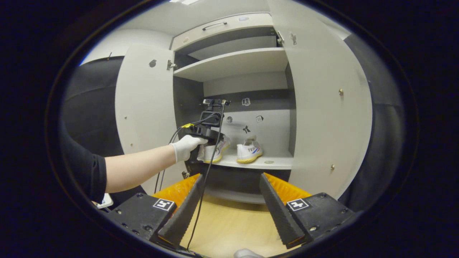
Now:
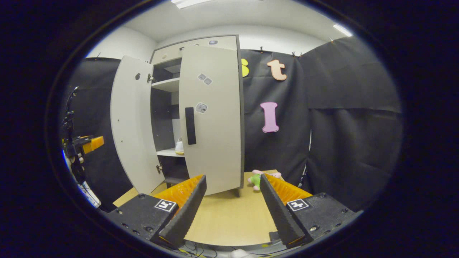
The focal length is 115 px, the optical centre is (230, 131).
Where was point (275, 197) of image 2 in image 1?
on the gripper
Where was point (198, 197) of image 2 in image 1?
on the gripper
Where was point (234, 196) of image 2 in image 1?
hidden
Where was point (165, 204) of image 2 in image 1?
on the gripper
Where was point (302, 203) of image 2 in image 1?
on the gripper
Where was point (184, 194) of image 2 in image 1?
on the gripper
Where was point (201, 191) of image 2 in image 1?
on the gripper
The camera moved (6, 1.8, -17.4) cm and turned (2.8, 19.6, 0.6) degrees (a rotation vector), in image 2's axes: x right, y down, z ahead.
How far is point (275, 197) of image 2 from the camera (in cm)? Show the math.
In image 1: it moves with the camera, so can't triangulate
Estimated depth ≈ 8.6 cm
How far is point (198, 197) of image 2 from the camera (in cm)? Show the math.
In image 1: it moves with the camera, so can't triangulate
Estimated depth ≈ 10.5 cm
